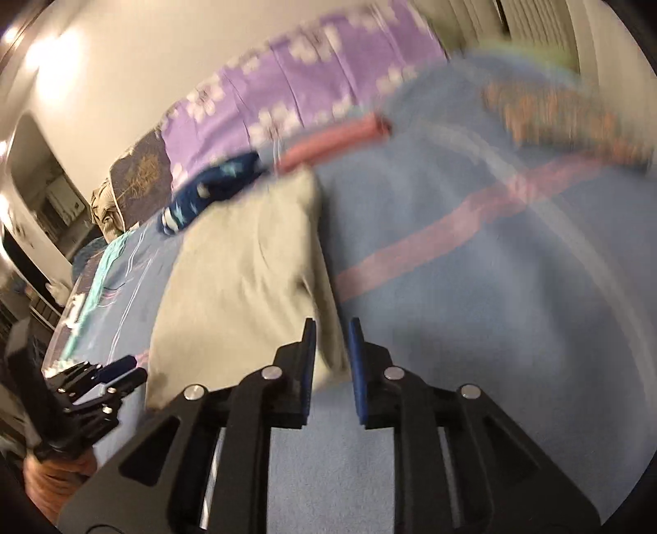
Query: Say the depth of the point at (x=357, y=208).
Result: Its depth is about 254 millimeters.
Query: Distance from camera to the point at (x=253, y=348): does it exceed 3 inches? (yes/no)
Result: Yes.
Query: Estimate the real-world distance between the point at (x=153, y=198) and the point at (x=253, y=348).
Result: Somewhere around 1357 millimeters.
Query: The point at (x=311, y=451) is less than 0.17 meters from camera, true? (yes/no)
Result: Yes.
